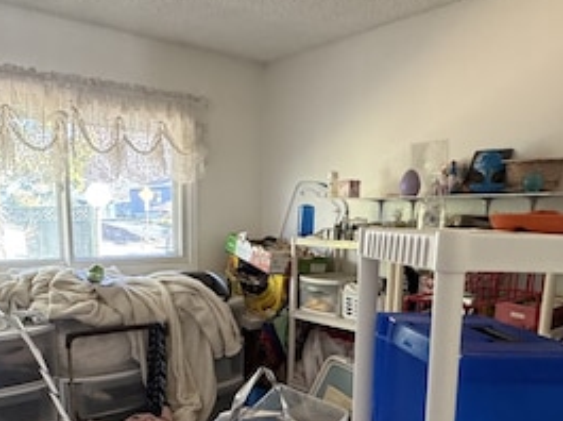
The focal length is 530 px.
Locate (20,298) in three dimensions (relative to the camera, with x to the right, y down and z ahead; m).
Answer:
(-1.24, 0.42, 2.40)

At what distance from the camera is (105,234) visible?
3030mm

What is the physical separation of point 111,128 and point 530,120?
2021 mm

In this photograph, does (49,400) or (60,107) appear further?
(60,107)

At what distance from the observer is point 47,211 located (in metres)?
2.83

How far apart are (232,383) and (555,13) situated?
2179 mm

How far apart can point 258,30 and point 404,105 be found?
2.88 ft

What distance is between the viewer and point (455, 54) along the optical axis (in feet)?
8.91

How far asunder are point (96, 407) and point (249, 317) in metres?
0.99

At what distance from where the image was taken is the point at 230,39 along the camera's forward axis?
3.23 metres

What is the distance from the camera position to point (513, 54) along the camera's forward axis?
2.51m

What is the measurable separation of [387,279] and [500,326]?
1.63m

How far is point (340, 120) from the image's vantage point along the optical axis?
323 centimetres

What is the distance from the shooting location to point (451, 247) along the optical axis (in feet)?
1.87

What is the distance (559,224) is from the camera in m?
0.68

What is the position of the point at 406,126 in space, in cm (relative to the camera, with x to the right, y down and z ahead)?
(61, -38, 289)

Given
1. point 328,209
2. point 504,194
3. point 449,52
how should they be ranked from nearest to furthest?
point 504,194, point 449,52, point 328,209

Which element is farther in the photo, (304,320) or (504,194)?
(304,320)

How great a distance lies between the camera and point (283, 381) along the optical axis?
2913mm

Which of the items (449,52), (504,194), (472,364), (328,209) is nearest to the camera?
(472,364)

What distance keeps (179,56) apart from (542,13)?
1.86 m

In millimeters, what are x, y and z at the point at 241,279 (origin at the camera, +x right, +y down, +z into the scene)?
(-255, 439, 3181)

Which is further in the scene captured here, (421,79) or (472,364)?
(421,79)
